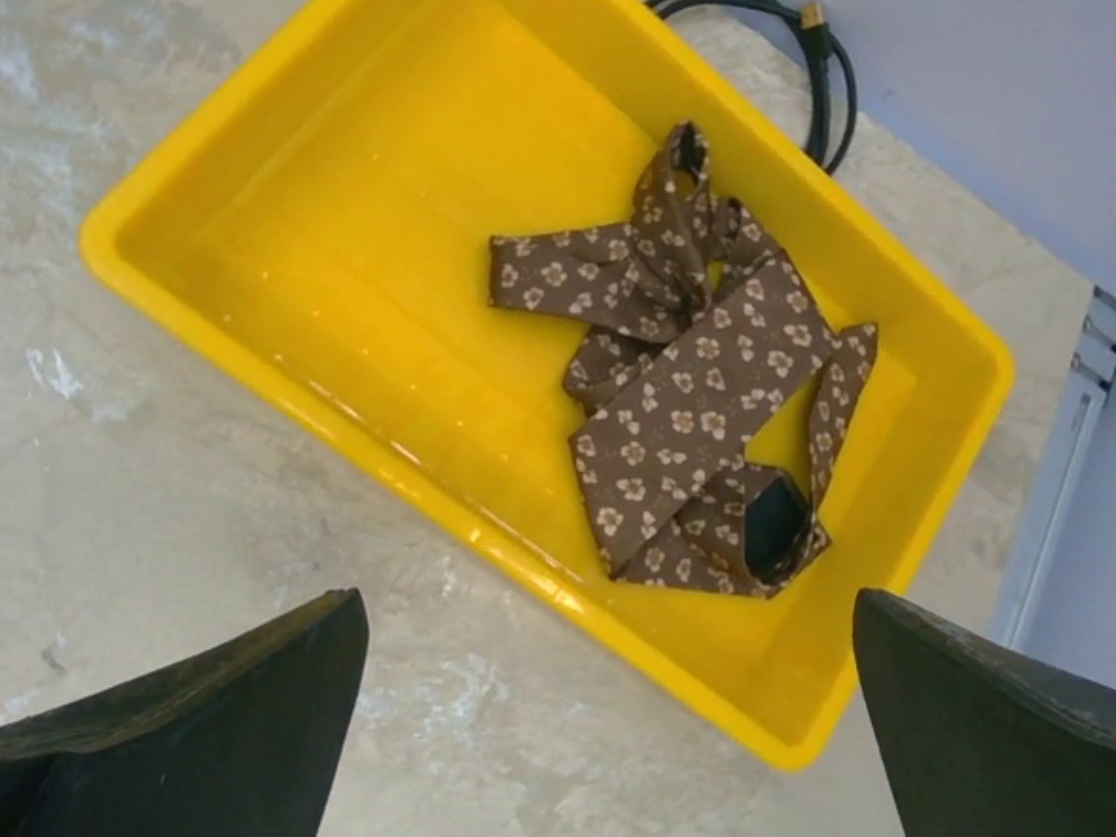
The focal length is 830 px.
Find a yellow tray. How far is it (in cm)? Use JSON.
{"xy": [448, 116], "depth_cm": 40.7}
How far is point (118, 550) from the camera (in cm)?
34.0
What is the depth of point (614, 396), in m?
0.390
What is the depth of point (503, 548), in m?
0.333
